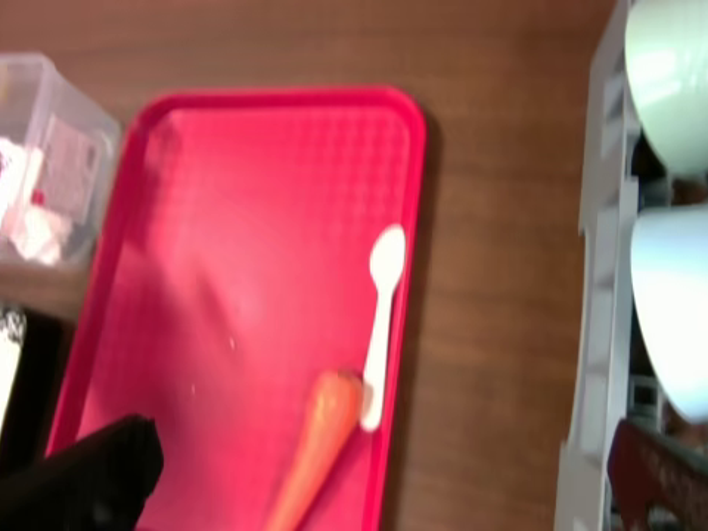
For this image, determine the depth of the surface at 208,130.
Approx. 47.0 centimeters.
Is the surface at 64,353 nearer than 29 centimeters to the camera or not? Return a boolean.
False
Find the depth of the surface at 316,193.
Approx. 42.2 centimeters.
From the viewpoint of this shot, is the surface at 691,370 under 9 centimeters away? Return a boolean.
False
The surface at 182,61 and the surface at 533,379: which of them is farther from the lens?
The surface at 182,61.
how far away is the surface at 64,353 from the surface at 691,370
Approx. 49.7 centimeters.
